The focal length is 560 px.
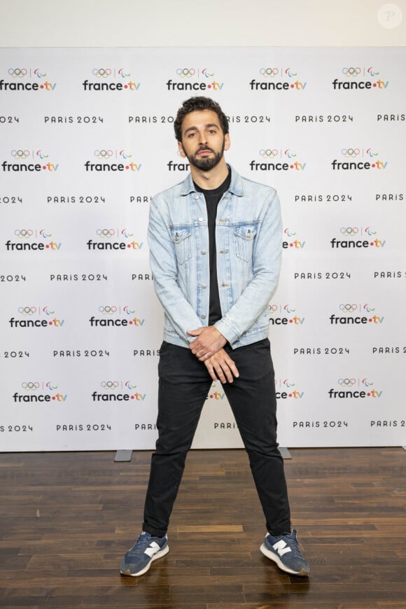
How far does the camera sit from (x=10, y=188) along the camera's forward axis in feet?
11.6

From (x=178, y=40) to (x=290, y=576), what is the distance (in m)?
3.02

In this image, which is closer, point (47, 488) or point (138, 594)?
point (138, 594)

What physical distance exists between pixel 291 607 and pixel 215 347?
1.01m

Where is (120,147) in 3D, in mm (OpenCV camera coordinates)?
(-524, -992, 3527)

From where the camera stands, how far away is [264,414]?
7.55ft

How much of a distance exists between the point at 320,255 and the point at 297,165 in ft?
1.95

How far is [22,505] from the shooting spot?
116 inches

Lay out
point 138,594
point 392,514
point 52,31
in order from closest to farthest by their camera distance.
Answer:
point 138,594
point 392,514
point 52,31

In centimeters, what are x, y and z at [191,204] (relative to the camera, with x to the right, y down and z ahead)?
(-5, -42, 232)

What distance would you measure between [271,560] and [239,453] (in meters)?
1.28

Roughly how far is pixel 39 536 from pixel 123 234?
6.00 ft

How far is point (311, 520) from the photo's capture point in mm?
2750

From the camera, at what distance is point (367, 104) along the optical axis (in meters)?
3.52

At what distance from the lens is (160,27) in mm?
3441

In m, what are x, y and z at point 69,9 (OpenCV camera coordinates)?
(-0.82, -1.81, 3.43)

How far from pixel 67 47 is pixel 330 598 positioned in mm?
3289

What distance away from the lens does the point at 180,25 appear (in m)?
3.44

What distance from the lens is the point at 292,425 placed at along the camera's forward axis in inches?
147

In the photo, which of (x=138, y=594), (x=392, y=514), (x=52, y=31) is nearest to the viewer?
(x=138, y=594)

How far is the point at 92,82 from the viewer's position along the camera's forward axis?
348 cm

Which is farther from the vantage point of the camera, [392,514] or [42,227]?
[42,227]
